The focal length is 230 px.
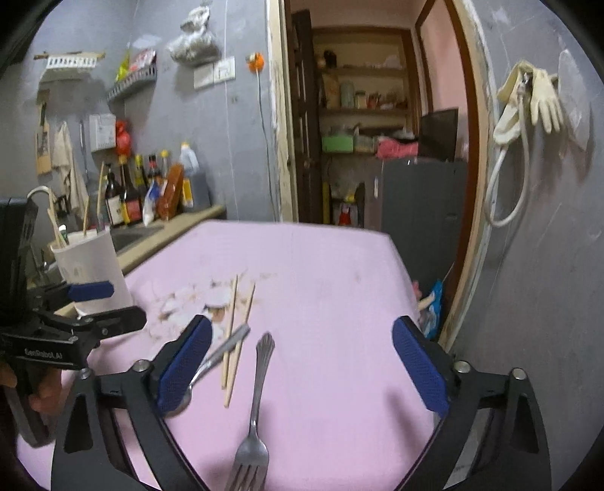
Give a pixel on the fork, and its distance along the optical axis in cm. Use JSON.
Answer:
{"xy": [254, 411], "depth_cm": 15.1}

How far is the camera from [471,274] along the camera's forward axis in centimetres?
70.9

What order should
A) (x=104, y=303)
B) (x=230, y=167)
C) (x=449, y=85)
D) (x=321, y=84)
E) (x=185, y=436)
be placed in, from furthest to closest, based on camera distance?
(x=321, y=84) > (x=449, y=85) > (x=230, y=167) > (x=104, y=303) > (x=185, y=436)

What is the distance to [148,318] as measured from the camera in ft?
0.830

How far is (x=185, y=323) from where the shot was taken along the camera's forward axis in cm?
24.6

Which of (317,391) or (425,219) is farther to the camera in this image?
(425,219)

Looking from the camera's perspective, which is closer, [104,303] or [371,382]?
[371,382]

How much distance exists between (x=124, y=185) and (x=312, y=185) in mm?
1011

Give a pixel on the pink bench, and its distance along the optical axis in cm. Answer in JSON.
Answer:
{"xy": [332, 272], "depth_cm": 34.1}

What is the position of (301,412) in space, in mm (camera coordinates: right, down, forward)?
(1, 125, 151)

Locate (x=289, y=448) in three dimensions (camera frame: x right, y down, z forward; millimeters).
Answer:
(-7, 139, 122)

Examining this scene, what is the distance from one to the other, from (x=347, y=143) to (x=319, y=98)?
1.520ft

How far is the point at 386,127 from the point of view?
160.0 centimetres

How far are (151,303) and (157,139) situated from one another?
0.798 m

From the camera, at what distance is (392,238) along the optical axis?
1091mm

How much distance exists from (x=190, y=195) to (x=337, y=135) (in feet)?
4.501

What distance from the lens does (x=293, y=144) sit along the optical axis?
71.4 cm

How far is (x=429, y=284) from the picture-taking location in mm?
1166

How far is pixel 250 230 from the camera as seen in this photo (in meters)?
0.509
